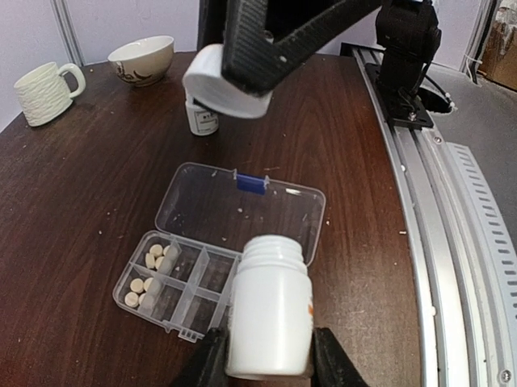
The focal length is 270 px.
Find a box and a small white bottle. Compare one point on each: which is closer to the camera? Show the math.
Box: at (214, 209), depth ≈ 23.5 cm
Small white bottle: at (270, 324), depth ≈ 8.3 cm
Depths: 8.3 < 23.5
Answer: small white bottle
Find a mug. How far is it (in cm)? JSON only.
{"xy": [44, 93], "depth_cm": 32.4}
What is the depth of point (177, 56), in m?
0.492
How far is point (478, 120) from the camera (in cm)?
34.2
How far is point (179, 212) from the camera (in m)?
0.233
